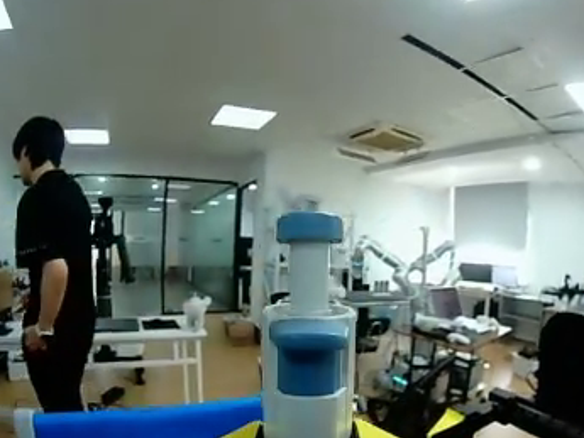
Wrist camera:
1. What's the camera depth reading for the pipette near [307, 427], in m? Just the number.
0.07
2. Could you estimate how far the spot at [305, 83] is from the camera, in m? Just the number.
3.00
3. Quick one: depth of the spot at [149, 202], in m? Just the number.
5.62
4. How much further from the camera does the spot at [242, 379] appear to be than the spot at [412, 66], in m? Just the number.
0.51
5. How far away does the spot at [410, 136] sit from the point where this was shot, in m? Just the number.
4.02
